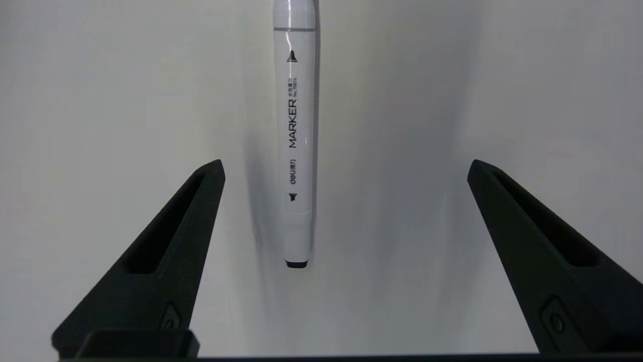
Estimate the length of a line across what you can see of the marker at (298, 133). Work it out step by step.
Actual size ~ 1.4 cm
Opposite edges: (279, 133), (312, 133)
Size in the image = 312 - 279 = 33 px
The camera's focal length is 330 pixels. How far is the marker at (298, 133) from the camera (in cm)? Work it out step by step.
Distance from the camera = focal length * actual size / size in the image = 330 * 1.4 / 33 = 14.0 cm
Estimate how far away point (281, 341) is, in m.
0.23
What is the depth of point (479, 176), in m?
0.12
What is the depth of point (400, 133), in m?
0.15
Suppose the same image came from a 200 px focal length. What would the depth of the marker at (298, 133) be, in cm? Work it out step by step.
Distance from the camera = focal length * actual size / size in the image = 200 * 1.4 / 33 = 8.5 cm
